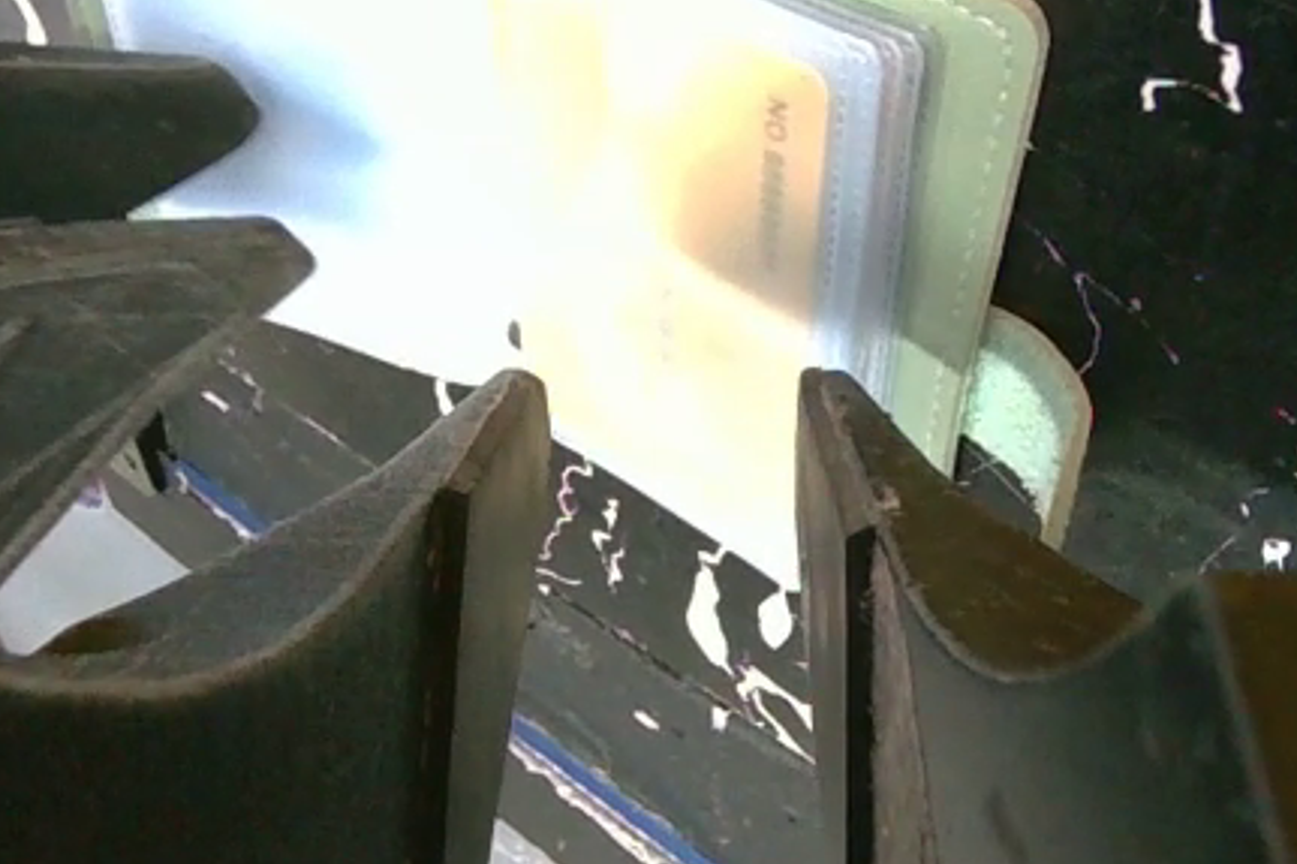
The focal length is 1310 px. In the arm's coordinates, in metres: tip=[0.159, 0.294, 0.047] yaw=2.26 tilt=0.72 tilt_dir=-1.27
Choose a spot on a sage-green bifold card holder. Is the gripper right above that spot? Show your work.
Sage-green bifold card holder: at (636, 149)
Going straight down, the gripper lands at: (797, 288)
Error right in the picture ≈ -0.027 m
Error up in the picture ≈ 0.012 m
Picture right, in the arm's axes = (cos(yaw), sin(yaw)) = (cos(2.26), sin(2.26)) = (-0.636, 0.772)
Picture up, in the arm's axes = (-sin(yaw), cos(yaw)) = (-0.772, -0.636)
Move = error right * picture right + error up * picture up = -0.027 * (-0.636, 0.772) + 0.012 * (-0.772, -0.636) = (0.008, -0.028) m
Target = tip + move = (0.159, 0.294) + (0.008, -0.028) = (0.167, 0.266) m
Length of the move = sqrt(0.008^2 + (-0.028)^2) = 0.029 m
Lined up (within 0.02 m)? 0.029 >= 0.02, so no
